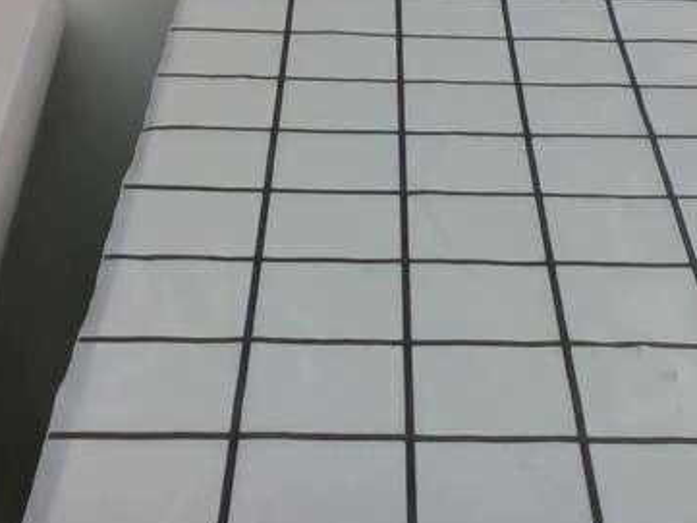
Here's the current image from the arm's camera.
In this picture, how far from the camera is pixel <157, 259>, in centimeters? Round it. approx. 43cm
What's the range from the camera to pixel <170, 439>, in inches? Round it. approx. 14in
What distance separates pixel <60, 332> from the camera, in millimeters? approx. 774mm
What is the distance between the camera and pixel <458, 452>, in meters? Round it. approx. 0.36m
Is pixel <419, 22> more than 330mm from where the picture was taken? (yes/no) yes
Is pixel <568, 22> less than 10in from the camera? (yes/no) no
